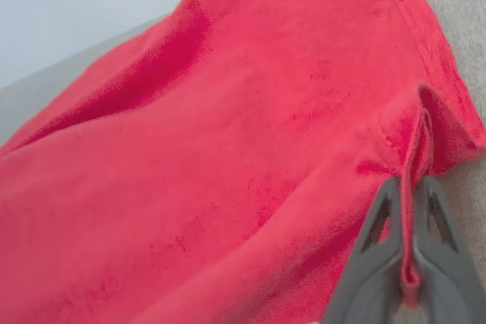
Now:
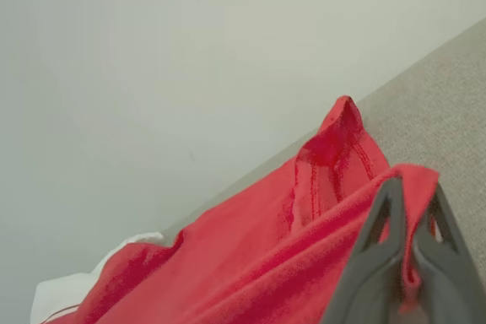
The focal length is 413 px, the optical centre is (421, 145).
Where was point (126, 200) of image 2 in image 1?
out of view
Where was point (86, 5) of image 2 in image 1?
out of view
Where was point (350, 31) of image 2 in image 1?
out of view
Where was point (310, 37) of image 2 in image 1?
out of view
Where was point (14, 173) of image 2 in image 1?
out of view
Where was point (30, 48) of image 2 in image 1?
out of view
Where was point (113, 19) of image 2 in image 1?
out of view
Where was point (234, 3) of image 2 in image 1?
out of view
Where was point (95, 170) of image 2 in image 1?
out of view
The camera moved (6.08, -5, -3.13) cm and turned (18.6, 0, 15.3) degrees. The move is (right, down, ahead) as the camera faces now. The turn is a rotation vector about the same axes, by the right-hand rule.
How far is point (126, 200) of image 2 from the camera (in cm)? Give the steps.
Match in image 1: out of view, so can't triangulate
Depth ≈ 57.2 cm
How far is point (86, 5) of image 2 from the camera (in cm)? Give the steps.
Match in image 1: out of view, so can't triangulate
Depth ≈ 46.0 cm
